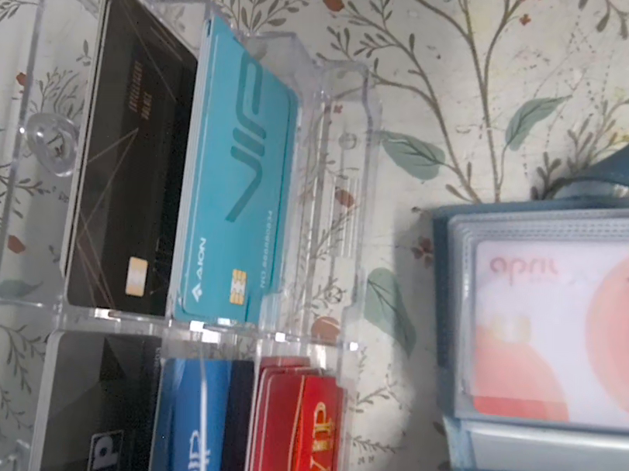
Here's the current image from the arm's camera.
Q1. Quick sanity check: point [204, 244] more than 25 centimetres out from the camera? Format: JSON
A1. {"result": false}

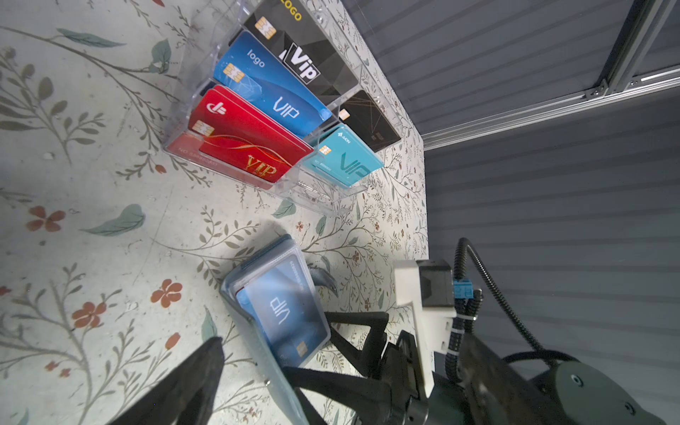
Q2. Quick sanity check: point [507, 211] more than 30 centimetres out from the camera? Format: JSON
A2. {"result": true}

